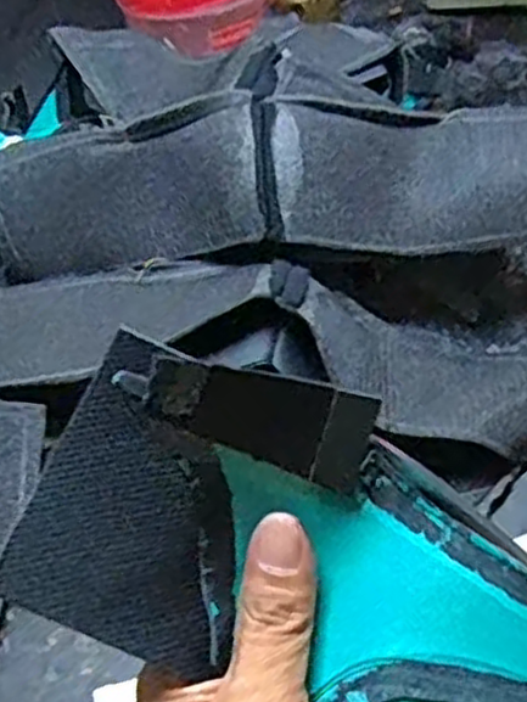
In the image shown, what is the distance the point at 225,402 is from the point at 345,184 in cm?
27.7

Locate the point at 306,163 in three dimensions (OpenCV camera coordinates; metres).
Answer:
(0.023, -0.101, 0.470)

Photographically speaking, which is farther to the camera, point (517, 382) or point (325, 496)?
point (517, 382)

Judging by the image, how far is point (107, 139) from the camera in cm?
51.0

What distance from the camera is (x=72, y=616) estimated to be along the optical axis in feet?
0.731

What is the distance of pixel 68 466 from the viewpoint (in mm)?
233

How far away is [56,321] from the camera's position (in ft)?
1.597

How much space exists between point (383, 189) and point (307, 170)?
0.047 metres

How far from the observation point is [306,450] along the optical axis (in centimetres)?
23.8

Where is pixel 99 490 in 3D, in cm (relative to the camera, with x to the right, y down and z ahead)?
(-4.5, 3.9, 23.5)

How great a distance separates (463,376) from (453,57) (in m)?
0.422

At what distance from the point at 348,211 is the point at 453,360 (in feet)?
0.335

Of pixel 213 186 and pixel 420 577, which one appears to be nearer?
pixel 420 577

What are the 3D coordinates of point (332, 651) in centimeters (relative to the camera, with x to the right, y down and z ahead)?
(2.0, 8.5, 23.6)

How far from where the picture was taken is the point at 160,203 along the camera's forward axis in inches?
19.80

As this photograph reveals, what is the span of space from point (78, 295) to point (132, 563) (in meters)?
0.287

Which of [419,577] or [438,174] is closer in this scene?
[419,577]

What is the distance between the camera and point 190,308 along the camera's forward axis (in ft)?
1.512

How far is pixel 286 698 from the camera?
217 millimetres

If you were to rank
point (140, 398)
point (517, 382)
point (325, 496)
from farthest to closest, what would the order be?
point (517, 382), point (325, 496), point (140, 398)

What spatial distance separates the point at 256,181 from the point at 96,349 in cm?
12.4

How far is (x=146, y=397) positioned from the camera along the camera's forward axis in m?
0.219

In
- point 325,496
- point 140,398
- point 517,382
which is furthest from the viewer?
point 517,382
